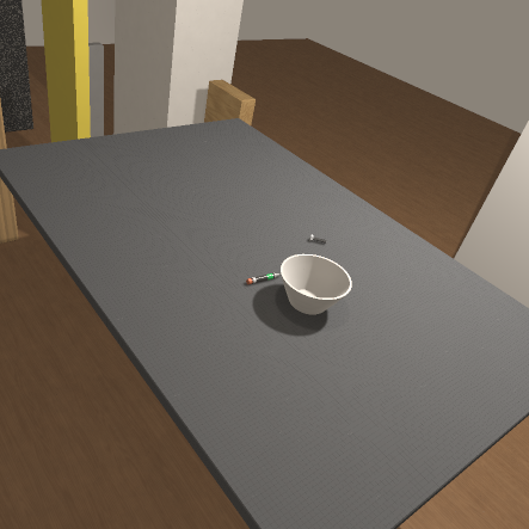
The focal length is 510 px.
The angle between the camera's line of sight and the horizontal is 35 deg.
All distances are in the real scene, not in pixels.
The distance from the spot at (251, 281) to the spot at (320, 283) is 160 mm.
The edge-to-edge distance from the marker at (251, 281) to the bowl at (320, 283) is 43 mm.
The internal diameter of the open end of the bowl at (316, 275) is 148 mm.
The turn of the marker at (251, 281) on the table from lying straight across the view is 32 deg.
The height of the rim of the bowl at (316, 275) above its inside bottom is 73 mm.
